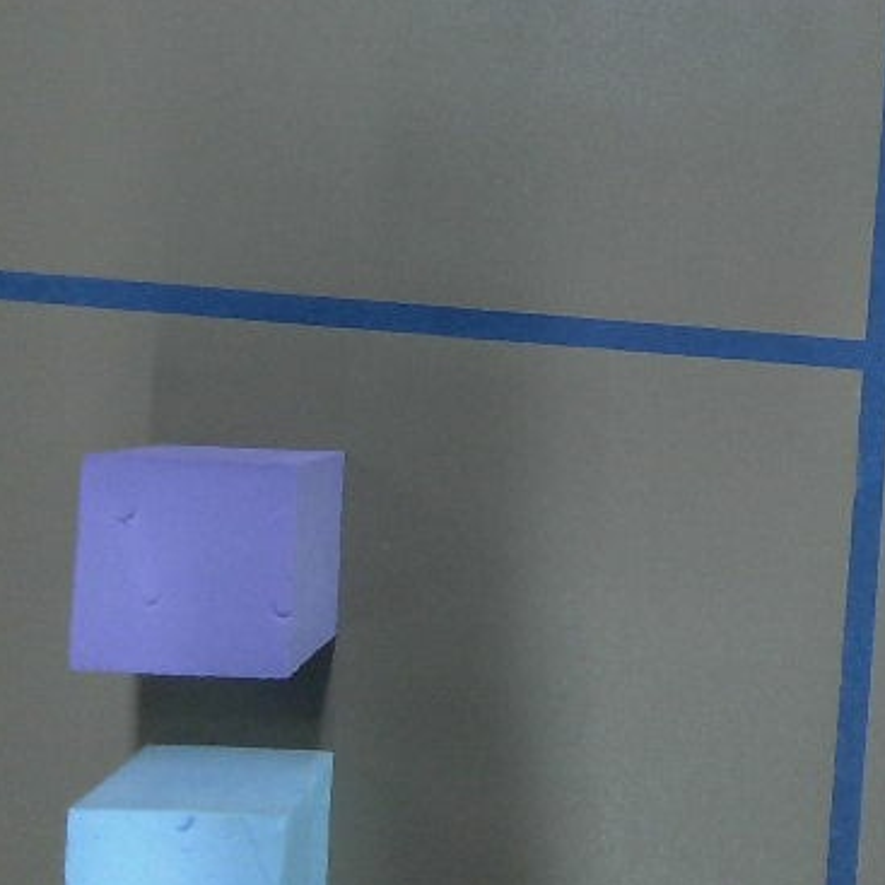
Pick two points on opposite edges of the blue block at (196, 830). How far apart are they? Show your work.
True size ≈ 7.5 cm
Edge pixels: (68, 830), (326, 830)
Size in pixels = 326 - 68 = 258 px
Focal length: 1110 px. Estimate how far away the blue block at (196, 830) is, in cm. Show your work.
Distance from the camera = focal length × true size / size in pixels = 1110 × 7.5 / 258 = 32.3 cm
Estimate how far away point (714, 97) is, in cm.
37.7
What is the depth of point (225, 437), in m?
0.37
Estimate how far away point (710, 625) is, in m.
0.37
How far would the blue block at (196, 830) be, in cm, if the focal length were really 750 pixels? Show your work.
Distance from the camera = focal length × true size / size in pixels = 750 × 7.5 / 258 = 21.8 cm
